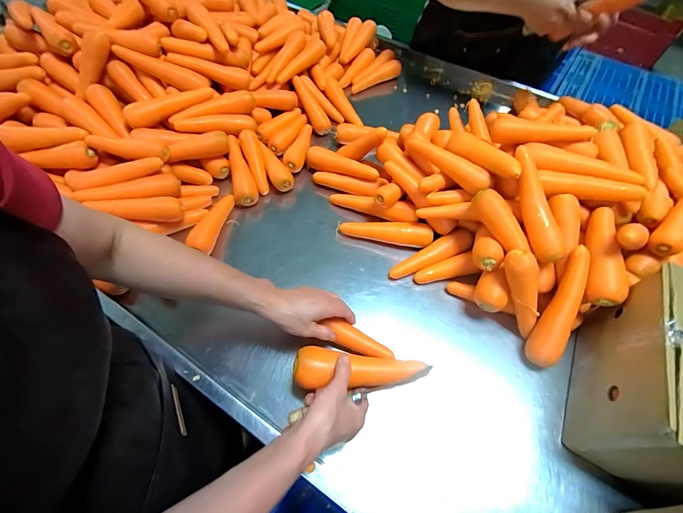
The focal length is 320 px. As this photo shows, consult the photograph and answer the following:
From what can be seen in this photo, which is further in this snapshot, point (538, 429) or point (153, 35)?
point (153, 35)

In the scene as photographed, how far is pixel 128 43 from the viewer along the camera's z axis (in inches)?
29.43

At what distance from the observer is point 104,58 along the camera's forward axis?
29.69 inches

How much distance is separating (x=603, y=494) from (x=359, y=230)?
0.55 m

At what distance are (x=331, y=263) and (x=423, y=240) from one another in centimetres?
18.9

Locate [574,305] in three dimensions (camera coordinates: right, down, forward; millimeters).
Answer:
(361, 76, 498)

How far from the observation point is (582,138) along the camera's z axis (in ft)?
1.96

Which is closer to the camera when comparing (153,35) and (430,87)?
(153,35)

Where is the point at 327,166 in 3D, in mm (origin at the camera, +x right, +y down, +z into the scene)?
(-33, -208, 742)

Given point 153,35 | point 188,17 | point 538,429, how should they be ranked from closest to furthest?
point 538,429, point 153,35, point 188,17

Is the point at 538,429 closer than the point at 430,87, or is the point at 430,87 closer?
the point at 538,429

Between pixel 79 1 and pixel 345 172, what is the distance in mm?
893

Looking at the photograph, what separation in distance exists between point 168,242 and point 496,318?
0.55m

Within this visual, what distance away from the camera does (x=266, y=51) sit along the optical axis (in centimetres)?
91.7

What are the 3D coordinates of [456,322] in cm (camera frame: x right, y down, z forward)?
(20.4, 11.7, 57.1)

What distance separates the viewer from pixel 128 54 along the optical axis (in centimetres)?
74.7

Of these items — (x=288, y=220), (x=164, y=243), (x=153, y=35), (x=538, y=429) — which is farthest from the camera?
(x=153, y=35)

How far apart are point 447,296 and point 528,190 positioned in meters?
0.23

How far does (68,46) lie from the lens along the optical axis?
30.00 inches

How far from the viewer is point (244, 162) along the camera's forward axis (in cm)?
73.6

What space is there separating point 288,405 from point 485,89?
108.6 centimetres

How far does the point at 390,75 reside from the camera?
101.4 centimetres

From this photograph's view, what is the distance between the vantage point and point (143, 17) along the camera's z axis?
866 millimetres
